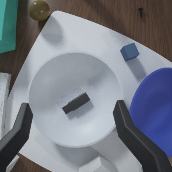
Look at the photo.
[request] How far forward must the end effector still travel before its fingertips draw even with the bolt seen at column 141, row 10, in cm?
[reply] Roughly 17.2 centimetres.
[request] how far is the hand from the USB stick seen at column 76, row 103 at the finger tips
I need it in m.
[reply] roughly 0.080 metres
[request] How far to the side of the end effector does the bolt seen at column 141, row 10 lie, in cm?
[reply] Best guess: 13.8 centimetres right.
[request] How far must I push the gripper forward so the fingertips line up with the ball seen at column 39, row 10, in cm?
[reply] Approximately 15.6 centimetres.
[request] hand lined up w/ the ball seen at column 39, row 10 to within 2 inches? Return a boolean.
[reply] False
